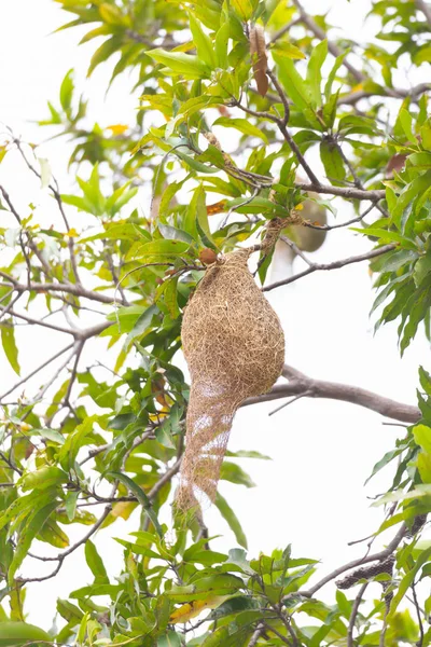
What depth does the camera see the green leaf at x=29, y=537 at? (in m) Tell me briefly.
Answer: The depth is 2.49 m.
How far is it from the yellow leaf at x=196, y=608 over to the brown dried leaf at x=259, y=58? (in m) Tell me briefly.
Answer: I get 0.93 m.
